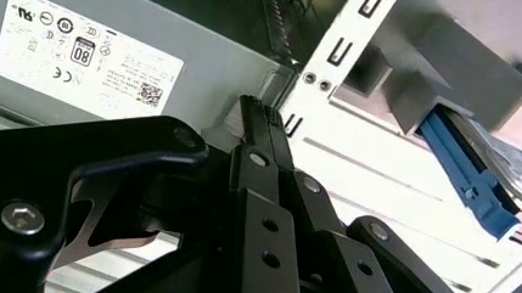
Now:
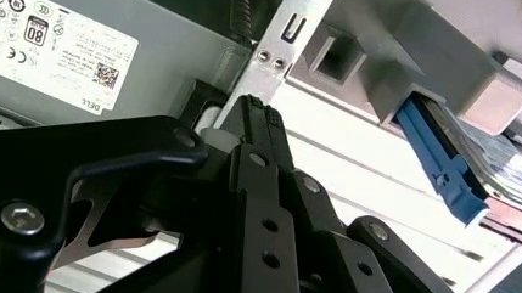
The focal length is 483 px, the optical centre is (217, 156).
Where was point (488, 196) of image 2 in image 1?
[519, 210]
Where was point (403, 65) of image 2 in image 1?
[426, 77]
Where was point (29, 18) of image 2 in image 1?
[77, 39]
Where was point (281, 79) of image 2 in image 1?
[325, 100]
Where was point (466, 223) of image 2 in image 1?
[498, 237]
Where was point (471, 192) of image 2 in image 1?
[502, 207]
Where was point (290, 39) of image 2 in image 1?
[336, 62]
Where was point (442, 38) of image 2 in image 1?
[470, 53]
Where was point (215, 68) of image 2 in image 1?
[259, 88]
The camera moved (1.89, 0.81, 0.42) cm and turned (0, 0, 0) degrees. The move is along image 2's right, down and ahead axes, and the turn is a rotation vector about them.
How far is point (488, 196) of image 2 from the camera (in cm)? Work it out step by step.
In image 1: (519, 210)
Lens distortion: small
With the camera's turn undone = (519, 210) rotated by (0, 0, 0) degrees = (519, 210)
Parallax in x = 519 − 488 = 31 px
Pixels from centre = 519 − 217 = 302 px
Depth = (focal length × move right − pixels from centre × move ahead) / parallax = (483 × 1.89 − 302 × 0.42) / 31 = (912.87 − 126.84) / 31 = 786.03 / 31 = 25.4 cm
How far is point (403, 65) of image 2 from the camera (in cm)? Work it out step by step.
In image 1: (426, 77)
Lens distortion: small
With the camera's turn undone = (426, 77) rotated by (0, 0, 0) degrees = (426, 77)
Parallax in x = 426 − 403 = 23 px
Pixels from centre = 426 − 217 = 209 px
Depth = (focal length × move right − pixels from centre × move ahead) / parallax = (483 × 1.89 − 209 × 0.42) / 23 = (912.87 − 87.78) / 23 = 825.09 / 23 = 35.9 cm
